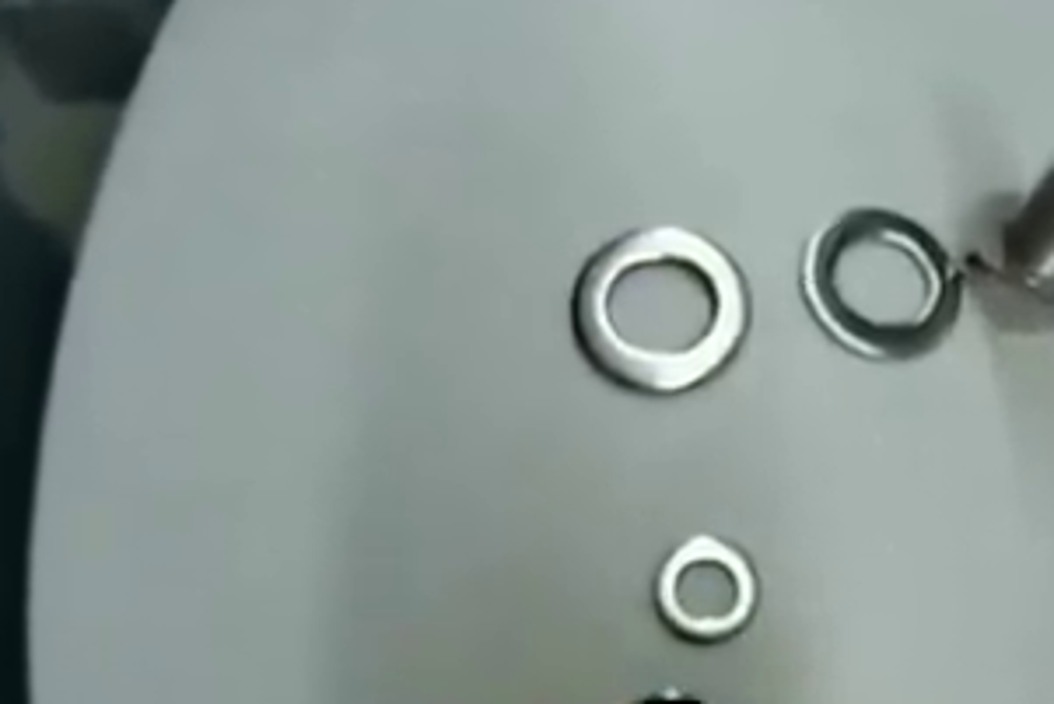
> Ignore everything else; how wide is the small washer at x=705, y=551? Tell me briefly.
roughly 0.7 in
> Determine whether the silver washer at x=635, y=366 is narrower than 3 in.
Yep.
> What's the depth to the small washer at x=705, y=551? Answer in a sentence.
I'd estimate 5.2 in.
